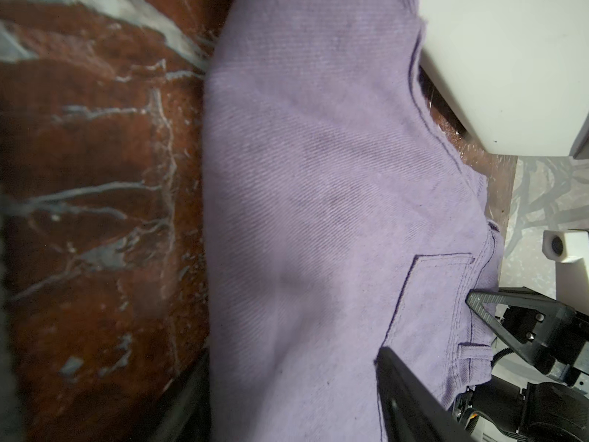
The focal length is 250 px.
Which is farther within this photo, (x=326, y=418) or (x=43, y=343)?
(x=326, y=418)

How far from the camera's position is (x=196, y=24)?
82 mm

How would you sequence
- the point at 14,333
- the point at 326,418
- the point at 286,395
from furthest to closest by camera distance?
the point at 326,418, the point at 286,395, the point at 14,333

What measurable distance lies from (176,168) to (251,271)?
4.1 cm

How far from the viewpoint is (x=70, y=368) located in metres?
0.070

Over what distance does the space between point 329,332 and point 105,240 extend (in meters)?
0.095

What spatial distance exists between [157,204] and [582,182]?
836 millimetres

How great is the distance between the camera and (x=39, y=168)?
6.2 centimetres

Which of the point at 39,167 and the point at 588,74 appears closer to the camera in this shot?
the point at 39,167

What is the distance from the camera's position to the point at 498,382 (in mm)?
374

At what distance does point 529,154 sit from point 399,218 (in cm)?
21.2

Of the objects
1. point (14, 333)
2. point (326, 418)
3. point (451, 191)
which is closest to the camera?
point (14, 333)

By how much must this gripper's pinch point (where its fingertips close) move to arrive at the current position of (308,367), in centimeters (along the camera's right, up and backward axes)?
(0.6, -1.1, -1.7)

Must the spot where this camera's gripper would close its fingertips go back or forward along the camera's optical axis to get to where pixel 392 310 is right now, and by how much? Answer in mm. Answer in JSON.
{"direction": "forward", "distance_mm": 59}

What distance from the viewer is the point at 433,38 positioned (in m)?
0.108

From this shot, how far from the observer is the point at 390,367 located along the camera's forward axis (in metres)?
0.080

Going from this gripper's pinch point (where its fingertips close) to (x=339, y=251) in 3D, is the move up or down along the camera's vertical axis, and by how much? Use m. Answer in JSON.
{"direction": "up", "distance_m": 0.038}

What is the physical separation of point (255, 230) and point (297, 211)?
0.019 meters

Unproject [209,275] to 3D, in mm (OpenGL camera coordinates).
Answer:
(-29, -17, -84)

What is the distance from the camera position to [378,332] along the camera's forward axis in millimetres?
145

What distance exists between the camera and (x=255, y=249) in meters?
0.084

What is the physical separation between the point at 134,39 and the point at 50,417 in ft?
0.332

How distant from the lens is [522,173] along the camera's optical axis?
2.034ft

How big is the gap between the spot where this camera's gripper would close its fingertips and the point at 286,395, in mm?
20

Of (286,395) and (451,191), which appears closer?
(286,395)

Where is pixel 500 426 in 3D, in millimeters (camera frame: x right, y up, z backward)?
(299, -279, -356)

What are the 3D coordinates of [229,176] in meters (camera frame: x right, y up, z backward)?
(-0.021, 0.013, -0.079)
